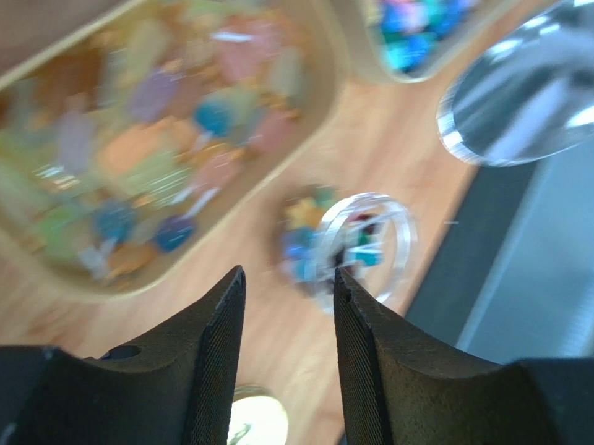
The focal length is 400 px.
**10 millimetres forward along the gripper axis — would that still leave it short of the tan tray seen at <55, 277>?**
Yes.

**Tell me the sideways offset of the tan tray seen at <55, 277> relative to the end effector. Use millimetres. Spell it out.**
Left one hundred fourteen millimetres.

